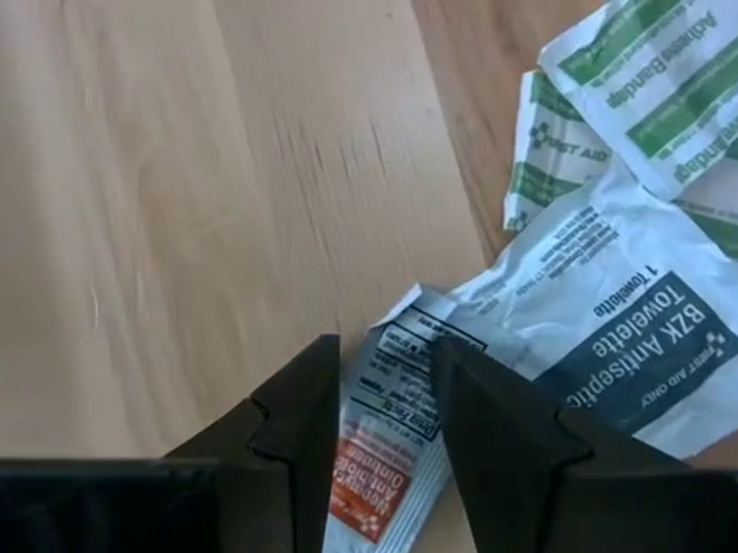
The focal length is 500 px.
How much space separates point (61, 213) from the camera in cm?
10.0

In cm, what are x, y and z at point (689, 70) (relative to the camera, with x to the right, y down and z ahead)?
(5.7, -3.7, 9.1)

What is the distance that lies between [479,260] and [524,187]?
1.6 centimetres

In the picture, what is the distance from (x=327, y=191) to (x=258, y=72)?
2.8cm

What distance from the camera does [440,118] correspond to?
9.7 centimetres

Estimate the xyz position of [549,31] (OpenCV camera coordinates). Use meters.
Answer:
(0.034, -0.046, 0.096)

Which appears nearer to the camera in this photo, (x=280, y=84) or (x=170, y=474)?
(x=170, y=474)

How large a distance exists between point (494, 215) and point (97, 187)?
79 millimetres

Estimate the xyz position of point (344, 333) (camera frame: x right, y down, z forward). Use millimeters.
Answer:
(-5, 11, 96)

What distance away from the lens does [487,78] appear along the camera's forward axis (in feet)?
0.316

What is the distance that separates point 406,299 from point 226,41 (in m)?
0.063

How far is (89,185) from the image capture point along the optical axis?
0.100 m

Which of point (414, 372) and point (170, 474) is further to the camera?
point (414, 372)

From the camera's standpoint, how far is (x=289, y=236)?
9.7 centimetres

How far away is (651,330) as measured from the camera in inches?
3.56

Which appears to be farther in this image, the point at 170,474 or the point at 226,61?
the point at 226,61

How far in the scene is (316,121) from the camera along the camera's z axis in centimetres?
9.8

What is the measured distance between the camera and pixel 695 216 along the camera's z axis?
0.302ft

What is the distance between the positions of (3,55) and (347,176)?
0.078 m

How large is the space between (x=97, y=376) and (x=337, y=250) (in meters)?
0.055

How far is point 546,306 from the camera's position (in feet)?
0.302
